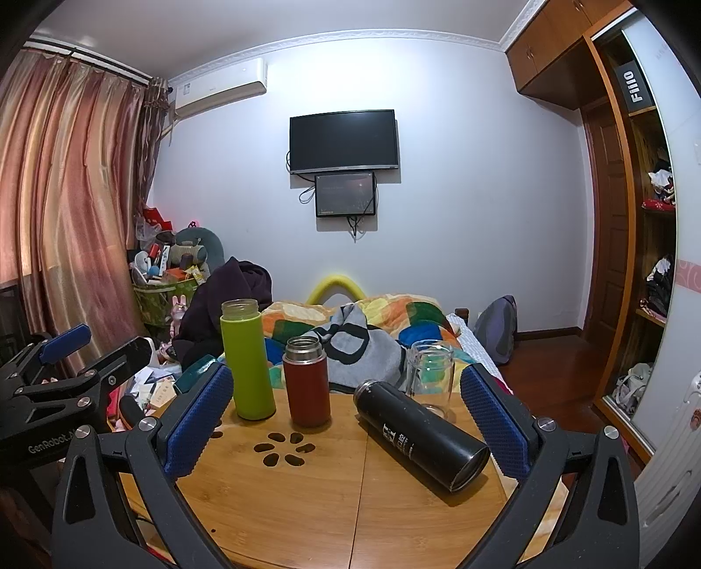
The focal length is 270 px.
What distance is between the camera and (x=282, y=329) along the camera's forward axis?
3.115 feet

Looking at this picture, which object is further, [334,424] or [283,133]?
[283,133]

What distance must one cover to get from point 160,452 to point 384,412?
29.3cm

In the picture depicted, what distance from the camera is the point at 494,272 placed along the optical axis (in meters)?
1.799

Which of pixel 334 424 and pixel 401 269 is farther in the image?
pixel 401 269

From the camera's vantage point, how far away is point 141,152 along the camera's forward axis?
5.133 ft

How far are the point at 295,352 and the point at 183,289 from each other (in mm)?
1592

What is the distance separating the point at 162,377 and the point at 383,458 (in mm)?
856

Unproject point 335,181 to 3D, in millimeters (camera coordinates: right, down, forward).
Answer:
(-52, -729, 1709)

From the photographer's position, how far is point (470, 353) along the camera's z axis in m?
0.881

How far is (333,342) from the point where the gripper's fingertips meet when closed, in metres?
0.553

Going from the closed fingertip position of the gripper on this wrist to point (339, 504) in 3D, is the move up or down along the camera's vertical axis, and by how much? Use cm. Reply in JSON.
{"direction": "down", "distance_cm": 18.4}

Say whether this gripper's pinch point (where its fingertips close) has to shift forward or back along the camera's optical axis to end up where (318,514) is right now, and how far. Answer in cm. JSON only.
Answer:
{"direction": "forward", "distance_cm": 7.1}

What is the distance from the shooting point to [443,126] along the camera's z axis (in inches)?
62.58

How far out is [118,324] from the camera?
1.395 m

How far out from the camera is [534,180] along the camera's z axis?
1591 millimetres

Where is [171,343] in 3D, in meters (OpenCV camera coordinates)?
(-0.765, 0.238, 1.014)

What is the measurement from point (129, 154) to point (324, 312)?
6.784 ft

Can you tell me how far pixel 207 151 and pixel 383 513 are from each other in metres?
2.388

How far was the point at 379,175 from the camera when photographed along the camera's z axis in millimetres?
1731

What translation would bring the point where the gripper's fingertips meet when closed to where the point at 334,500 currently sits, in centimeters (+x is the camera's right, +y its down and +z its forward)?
(-1.1, 18.4, 9.2)

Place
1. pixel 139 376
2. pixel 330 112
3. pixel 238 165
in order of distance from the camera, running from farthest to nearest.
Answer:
pixel 238 165 → pixel 330 112 → pixel 139 376

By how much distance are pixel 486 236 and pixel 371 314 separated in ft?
4.021

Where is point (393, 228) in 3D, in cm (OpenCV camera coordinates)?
(34.1, -42.5, 180.9)

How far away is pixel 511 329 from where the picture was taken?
1594mm

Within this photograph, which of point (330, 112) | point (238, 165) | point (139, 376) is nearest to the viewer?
point (139, 376)
